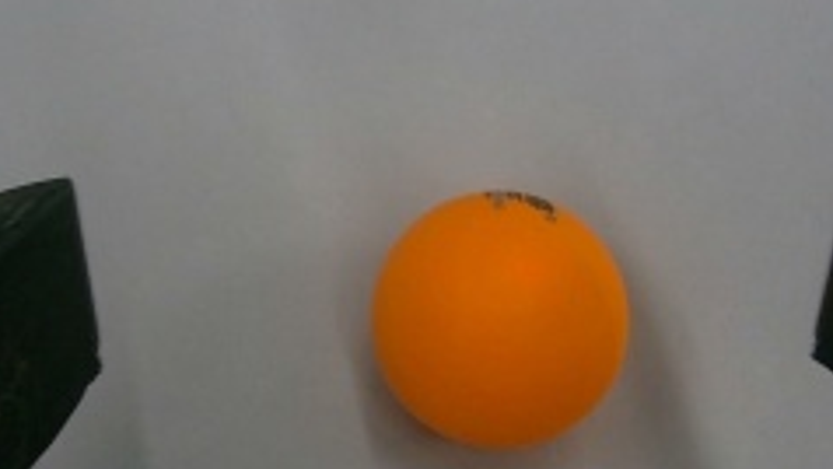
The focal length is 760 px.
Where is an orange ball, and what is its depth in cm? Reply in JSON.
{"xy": [498, 302], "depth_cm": 10.6}
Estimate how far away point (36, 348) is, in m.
0.079
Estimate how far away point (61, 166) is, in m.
0.153
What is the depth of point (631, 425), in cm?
13.3
